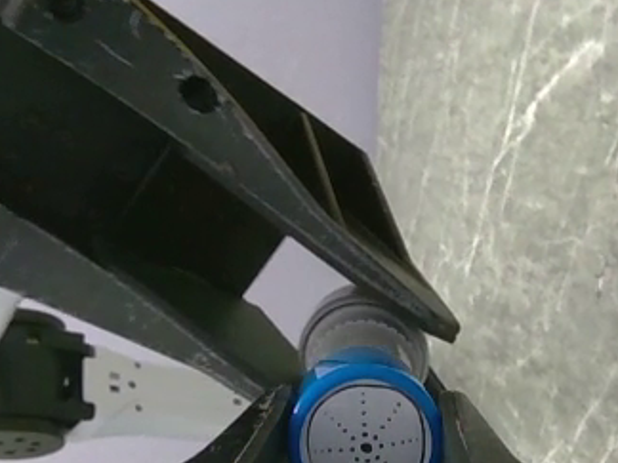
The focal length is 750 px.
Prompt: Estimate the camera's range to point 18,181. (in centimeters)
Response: 19.7 cm

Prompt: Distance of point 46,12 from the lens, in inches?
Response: 6.9 in

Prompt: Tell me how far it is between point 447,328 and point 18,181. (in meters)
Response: 0.113 m

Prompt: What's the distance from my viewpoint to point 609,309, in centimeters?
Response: 39.8 cm

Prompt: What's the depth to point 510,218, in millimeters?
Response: 525 mm

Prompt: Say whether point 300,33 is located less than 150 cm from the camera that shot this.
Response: yes

